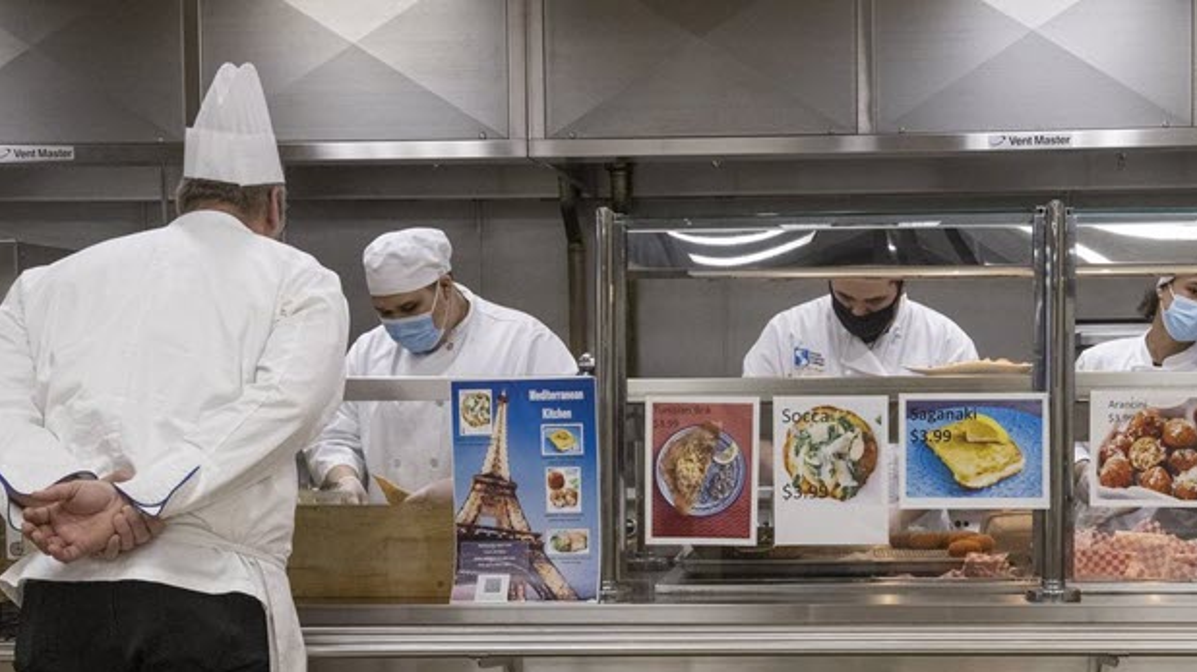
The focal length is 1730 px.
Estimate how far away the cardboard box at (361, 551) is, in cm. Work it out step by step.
Endpoints: (289, 557), (454, 556)
True size ≈ 27.3 cm
Size in the image = √((454 - 289)² + (557 - 556)²) = 165 px
Distance = focal length · true size / size in the image = 1730 · 27.3 / 165 = 286.2 cm
